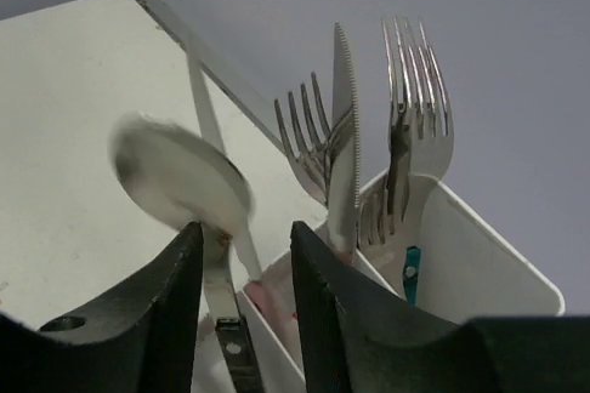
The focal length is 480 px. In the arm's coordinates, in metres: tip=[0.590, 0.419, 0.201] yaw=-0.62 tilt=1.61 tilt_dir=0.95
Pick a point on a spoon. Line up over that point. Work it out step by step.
Spoon: at (183, 175)
Spot straight below the gripper: (247, 221)
Offset right in the image ~ -0.020 m
Offset up in the image ~ 0.004 m
Image right, in the arm's axes = (cos(yaw), sin(yaw)) = (cos(-0.62), sin(-0.62)) = (0.814, -0.581)
Image up, in the arm's axes = (-sin(yaw), cos(yaw)) = (0.581, 0.814)
Move = offset right * image right + offset up * image up = -0.020 * (0.814, -0.581) + 0.004 * (0.581, 0.814) = (-0.014, 0.015) m
New position = tip + move = (0.590, 0.419) + (-0.014, 0.015) = (0.576, 0.434) m
Distance to move = sqrt((-0.014)**2 + 0.015**2) = 0.021 m
Lined up before the move (within 0.02 m)? 0.021 >= 0.02, so no
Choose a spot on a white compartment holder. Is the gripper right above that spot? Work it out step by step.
White compartment holder: at (486, 260)
Spot straight below the gripper: (247, 221)
Offset right in the image ~ 0.116 m
Offset up in the image ~ 0.026 m, ignoring height (the point only appears below the landing spot because of the viewpoint)
Image right, in the arm's axes = (cos(yaw), sin(yaw)) = (cos(-0.62), sin(-0.62)) = (0.814, -0.581)
Image up, in the arm's axes = (-sin(yaw), cos(yaw)) = (0.581, 0.814)
Move = offset right * image right + offset up * image up = 0.116 * (0.814, -0.581) + 0.026 * (0.581, 0.814) = (0.110, -0.046) m
New position = tip + move = (0.590, 0.419) + (0.110, -0.046) = (0.700, 0.373) m
Distance to move = sqrt(0.110**2 + (-0.046)**2) = 0.119 m
Lined up (within 0.02 m)? 0.119 >= 0.02, so no
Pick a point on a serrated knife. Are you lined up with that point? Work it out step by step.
Serrated knife: at (342, 134)
Spot straight below the gripper: (247, 221)
Offset right in the image ~ 0.045 m
Offset up in the image ~ 0.069 m
Image right, in the arm's axes = (cos(yaw), sin(yaw)) = (cos(-0.62), sin(-0.62)) = (0.814, -0.581)
Image up, in the arm's axes = (-sin(yaw), cos(yaw)) = (0.581, 0.814)
Move = offset right * image right + offset up * image up = 0.045 * (0.814, -0.581) + 0.069 * (0.581, 0.814) = (0.077, 0.030) m
New position = tip + move = (0.590, 0.419) + (0.077, 0.030) = (0.667, 0.449) m
Distance to move = sqrt(0.077**2 + 0.030**2) = 0.083 m
Lined up (within 0.02 m)? 0.083 >= 0.02, so no
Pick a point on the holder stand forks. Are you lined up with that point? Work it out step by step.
Holder stand forks: at (419, 109)
Spot straight below the gripper: (247, 221)
Offset right in the image ~ 0.080 m
Offset up in the image ~ 0.078 m
Image right, in the arm's axes = (cos(yaw), sin(yaw)) = (cos(-0.62), sin(-0.62)) = (0.814, -0.581)
Image up, in the arm's axes = (-sin(yaw), cos(yaw)) = (0.581, 0.814)
Move = offset right * image right + offset up * image up = 0.080 * (0.814, -0.581) + 0.078 * (0.581, 0.814) = (0.110, 0.017) m
New position = tip + move = (0.590, 0.419) + (0.110, 0.017) = (0.700, 0.436) m
Distance to move = sqrt(0.110**2 + 0.017**2) = 0.111 m
Lined up (within 0.02 m)? 0.111 >= 0.02, so no
